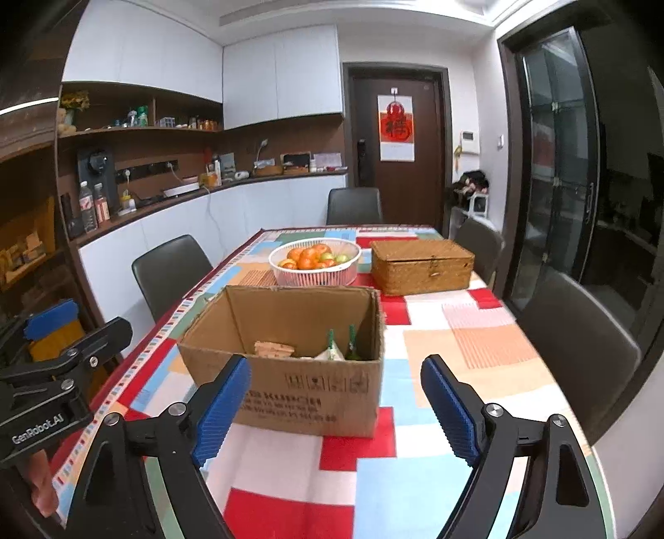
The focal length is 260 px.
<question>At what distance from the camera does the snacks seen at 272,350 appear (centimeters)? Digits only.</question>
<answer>39.7</answer>
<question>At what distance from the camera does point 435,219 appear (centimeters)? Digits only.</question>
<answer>242.2</answer>
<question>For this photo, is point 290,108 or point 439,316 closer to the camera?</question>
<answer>point 439,316</answer>
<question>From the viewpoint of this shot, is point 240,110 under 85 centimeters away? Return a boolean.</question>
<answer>False</answer>
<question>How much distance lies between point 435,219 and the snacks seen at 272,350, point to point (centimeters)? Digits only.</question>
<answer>244.2</answer>
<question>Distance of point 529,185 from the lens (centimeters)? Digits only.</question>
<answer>132.3</answer>
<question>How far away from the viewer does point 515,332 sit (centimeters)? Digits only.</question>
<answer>44.3</answer>
